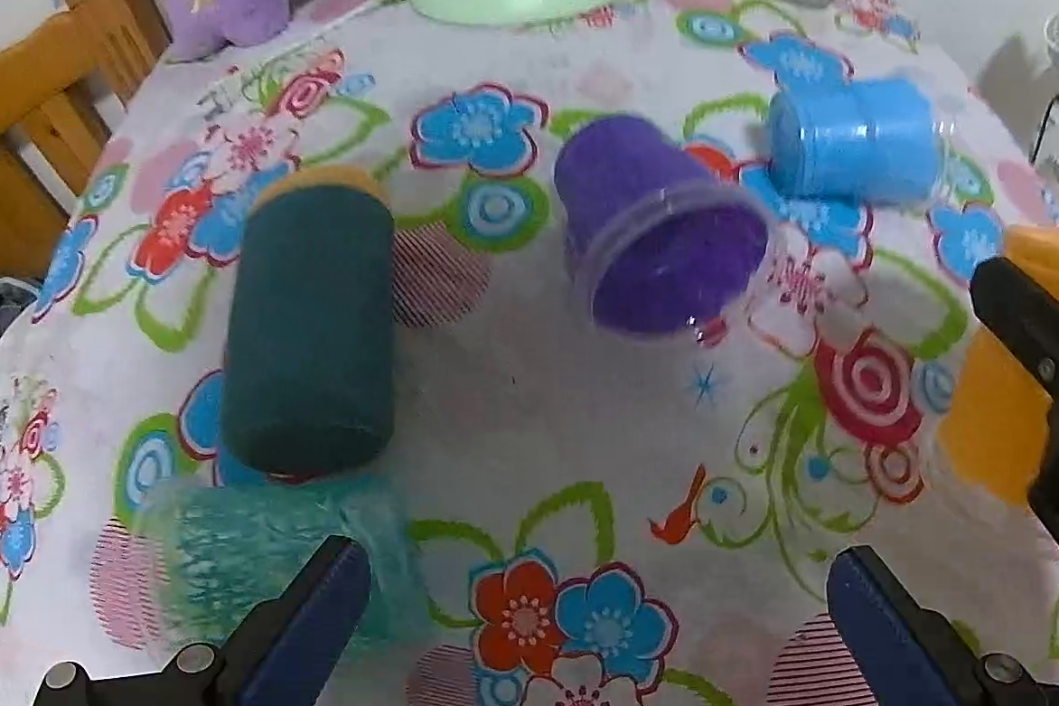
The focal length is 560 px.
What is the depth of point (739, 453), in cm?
20.1
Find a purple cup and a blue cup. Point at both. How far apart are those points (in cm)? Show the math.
Purple cup: at (667, 243), depth: about 21.8 cm
Blue cup: at (857, 142), depth: about 21.3 cm
Difference across the image: about 10.3 cm
Depth difference = 21.8 - 21.3 = 0.5 cm
Straight-line distance = sqrt(difference across the image^2 + depth difference^2) = sqrt(10.3^2 + 0.5^2) = 10.3 cm
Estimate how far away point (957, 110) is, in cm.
31.0
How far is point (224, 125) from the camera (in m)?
0.283
